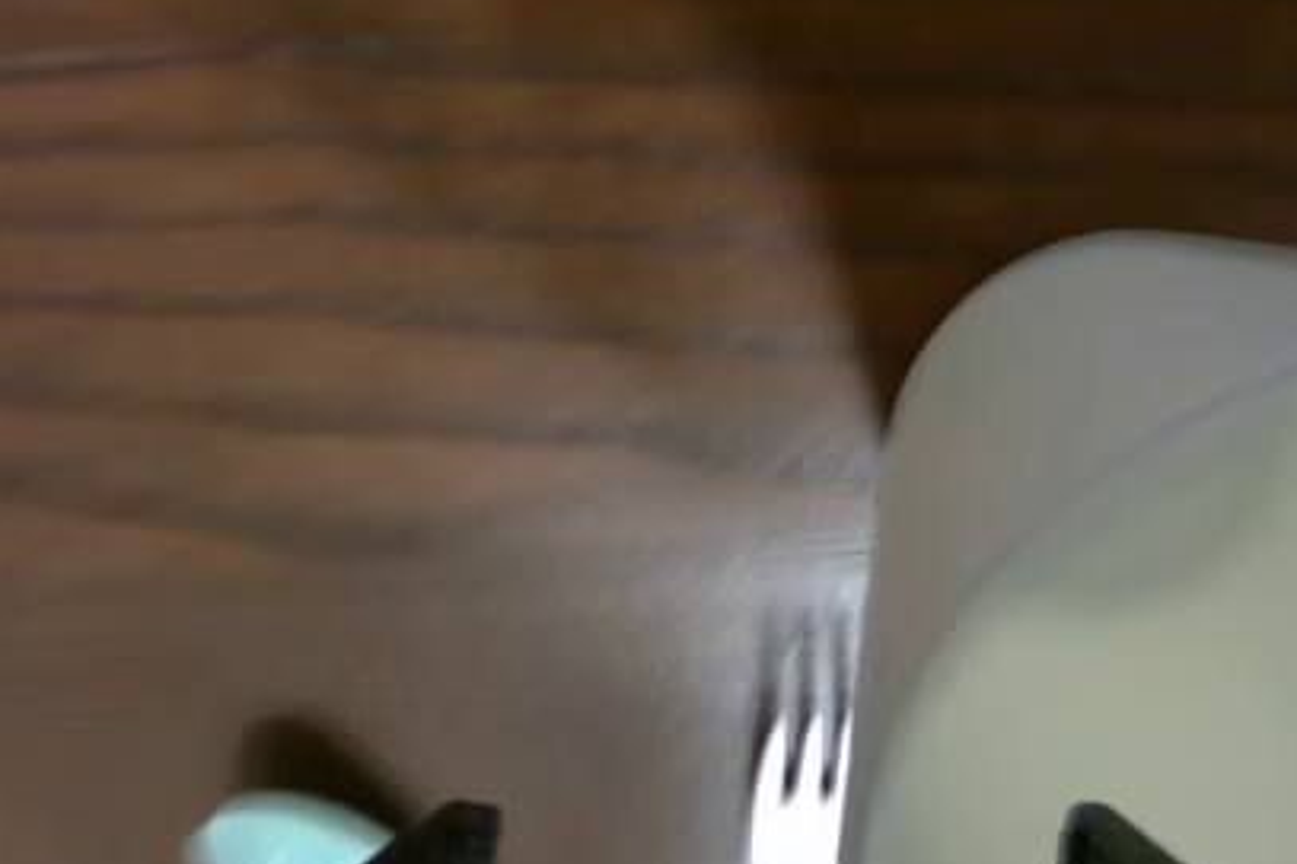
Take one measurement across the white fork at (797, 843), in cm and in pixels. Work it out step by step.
Real size ≈ 1.4 cm
Edge pixels: (749, 844), (835, 843)
Size in pixels = sqrt((835 - 749)^2 + (844 - 843)^2) = 86 px
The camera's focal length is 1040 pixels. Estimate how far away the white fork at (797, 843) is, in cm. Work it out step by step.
Depth = focal length * real size / size in pixels = 1040 * 1.4 / 86 = 16.9 cm
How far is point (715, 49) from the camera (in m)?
0.126
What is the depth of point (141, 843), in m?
0.178
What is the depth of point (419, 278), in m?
0.138
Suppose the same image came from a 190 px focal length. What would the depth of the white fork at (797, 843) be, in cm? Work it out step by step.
Depth = focal length * real size / size in pixels = 190 * 1.4 / 86 = 3.1 cm
